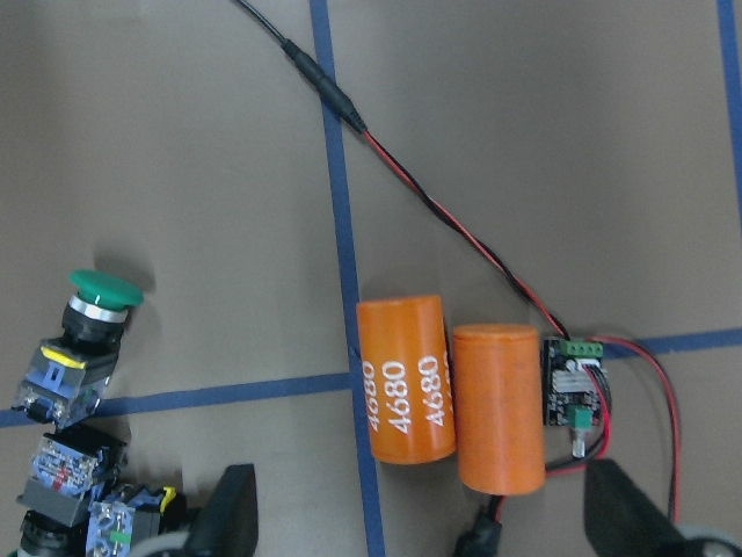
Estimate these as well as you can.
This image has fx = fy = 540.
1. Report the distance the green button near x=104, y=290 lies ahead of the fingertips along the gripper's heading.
4.9 in
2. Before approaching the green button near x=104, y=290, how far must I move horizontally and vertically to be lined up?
left 6.0 in and up 1.5 in
